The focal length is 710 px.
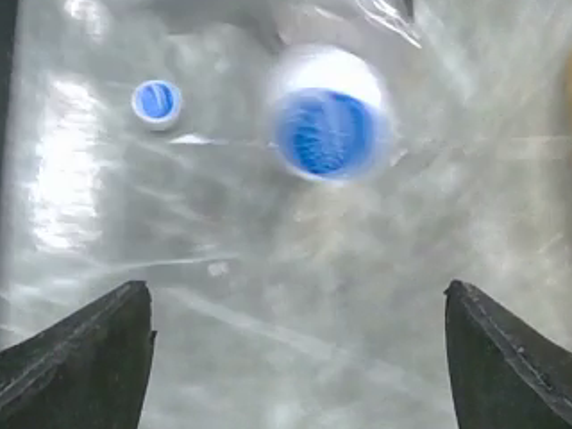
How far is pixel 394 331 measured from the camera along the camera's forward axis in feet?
1.507

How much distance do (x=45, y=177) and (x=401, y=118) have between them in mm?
240

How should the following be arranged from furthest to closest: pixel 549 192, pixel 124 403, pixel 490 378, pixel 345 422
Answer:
pixel 549 192 → pixel 345 422 → pixel 124 403 → pixel 490 378

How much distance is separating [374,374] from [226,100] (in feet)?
0.677

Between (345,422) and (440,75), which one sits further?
(440,75)

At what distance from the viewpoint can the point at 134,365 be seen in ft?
0.449

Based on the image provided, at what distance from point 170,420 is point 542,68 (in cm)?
35.5

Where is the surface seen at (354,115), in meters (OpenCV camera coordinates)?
(0.018, -0.025, 0.180)

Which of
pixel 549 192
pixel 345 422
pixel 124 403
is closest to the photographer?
pixel 124 403

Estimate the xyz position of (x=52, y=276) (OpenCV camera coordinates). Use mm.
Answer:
(-145, 39, 446)

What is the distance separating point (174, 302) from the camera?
450 millimetres

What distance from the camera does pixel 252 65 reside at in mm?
484

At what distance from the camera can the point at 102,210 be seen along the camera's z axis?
457mm

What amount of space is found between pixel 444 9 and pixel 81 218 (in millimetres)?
293

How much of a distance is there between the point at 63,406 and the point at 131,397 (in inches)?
1.32

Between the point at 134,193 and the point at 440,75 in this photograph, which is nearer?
the point at 134,193

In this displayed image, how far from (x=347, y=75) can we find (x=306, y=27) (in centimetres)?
1.6

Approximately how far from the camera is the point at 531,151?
19.36 inches

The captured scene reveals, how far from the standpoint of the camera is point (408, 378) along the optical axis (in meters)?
0.455

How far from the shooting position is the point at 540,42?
0.509 metres

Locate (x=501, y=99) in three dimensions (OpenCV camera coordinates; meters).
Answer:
(0.155, -0.083, 0.497)

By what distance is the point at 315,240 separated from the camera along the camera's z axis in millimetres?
466
